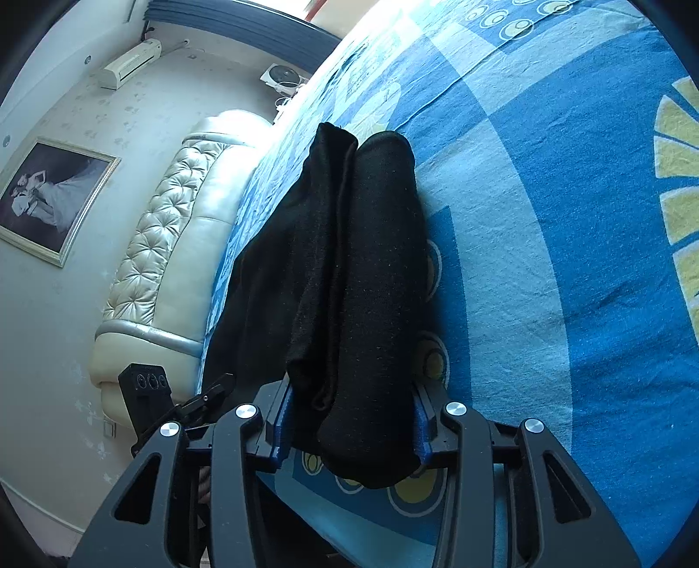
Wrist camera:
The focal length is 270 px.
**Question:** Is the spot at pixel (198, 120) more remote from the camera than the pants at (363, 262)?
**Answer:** Yes

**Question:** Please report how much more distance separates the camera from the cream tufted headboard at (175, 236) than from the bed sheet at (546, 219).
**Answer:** My estimate is 96.8 cm.

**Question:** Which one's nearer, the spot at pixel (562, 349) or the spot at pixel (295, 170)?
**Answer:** The spot at pixel (562, 349) is closest.

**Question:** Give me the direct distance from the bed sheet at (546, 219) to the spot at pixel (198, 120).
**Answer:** I'd say 226.0 cm.

